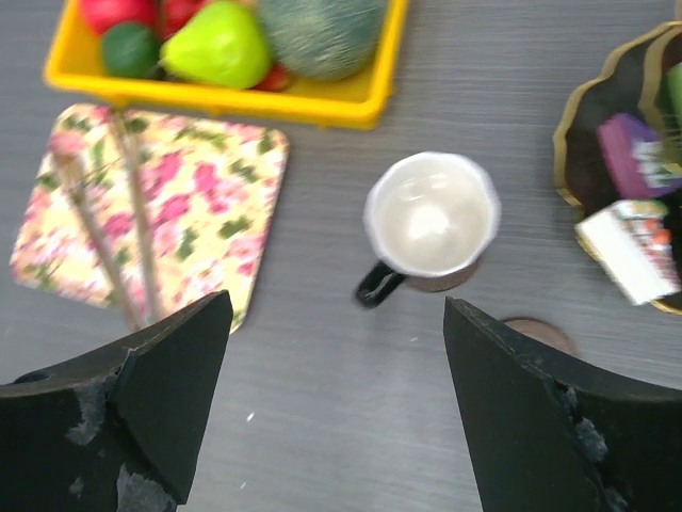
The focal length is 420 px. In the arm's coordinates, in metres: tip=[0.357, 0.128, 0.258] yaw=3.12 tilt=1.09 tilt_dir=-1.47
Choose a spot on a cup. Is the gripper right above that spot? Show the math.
Cup: pixel (432, 210)
Going straight down, the gripper lands at: (400, 328)
Gap right in the image ≈ 0.033 m
Gap up in the image ≈ 0.081 m
Image right, in the arm's axes = (cos(yaw), sin(yaw)) = (cos(3.12), sin(3.12)) = (-1.000, 0.022)
Image up, in the arm's axes = (-sin(yaw), cos(yaw)) = (-0.022, -1.000)
Move = gap right × image right + gap up × image up = 0.033 × (-1.000, 0.022) + 0.081 × (-0.022, -1.000) = (-0.035, -0.080) m
Target = tip + move = (0.357, 0.128) + (-0.035, -0.080) = (0.322, 0.048) m
Length of the move = √((-0.035)² + (-0.080)²) = 0.087 m
Lined up (within 0.02 m)? 0.087 ≥ 0.02, so no
